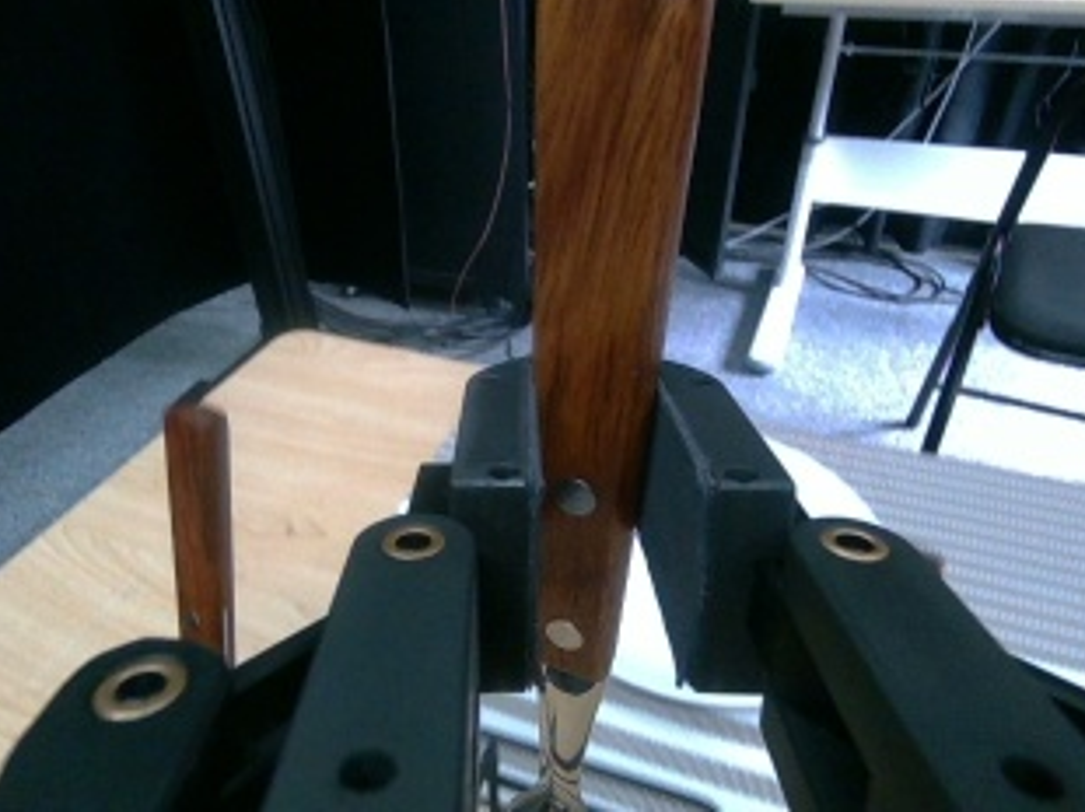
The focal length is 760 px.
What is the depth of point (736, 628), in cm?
7.9
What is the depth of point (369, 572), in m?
0.067
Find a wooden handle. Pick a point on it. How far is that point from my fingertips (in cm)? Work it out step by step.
Where the fingertips would meet: at (572, 449), depth ~ 11.2 cm
Wooden handle: at (197, 439), depth ~ 19.1 cm
Forward = object depth - fingertip depth = 19.1 - 11.2 = 7.9 cm
Right of the fingertips ~ -8.8 cm
Down from the fingertips ~ 0.3 cm
Total distance = sqrt(forward**2 + right**2 + down**2) = sqrt(7.9**2 + (-8.8)**2 + 0.3**2) = 11.8 cm
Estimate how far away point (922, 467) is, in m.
0.483
